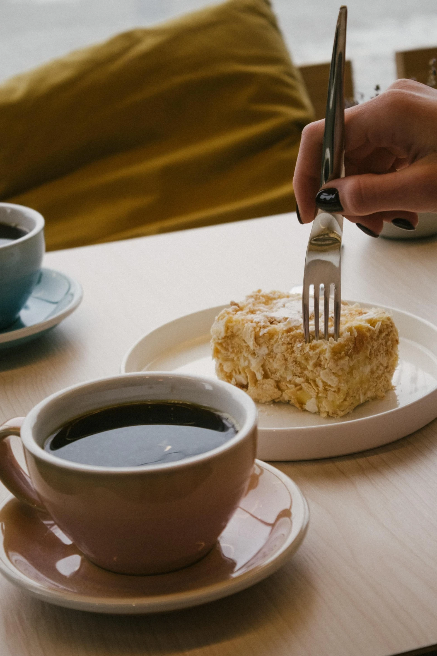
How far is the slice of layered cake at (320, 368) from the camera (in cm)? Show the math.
Edge pixels: (210, 330), (397, 364)
True size ~ 11.7 cm
Apparent size = sqrt((397 - 210)**2 + (364 - 330)**2) = 190 px
Focal length ~ 1460 px
Depth = focal length * true size / apparent size = 1460 * 11.7 / 190 = 89.9 cm
